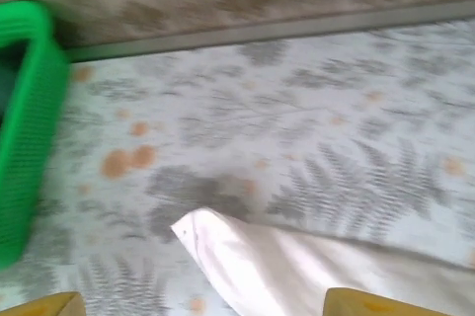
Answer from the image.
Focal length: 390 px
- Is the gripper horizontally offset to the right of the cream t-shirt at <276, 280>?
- No.
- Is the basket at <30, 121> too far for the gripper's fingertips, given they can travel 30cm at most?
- Yes.
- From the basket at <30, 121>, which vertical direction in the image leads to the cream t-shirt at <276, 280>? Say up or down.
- Down.
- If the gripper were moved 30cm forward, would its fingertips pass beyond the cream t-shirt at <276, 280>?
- Yes.
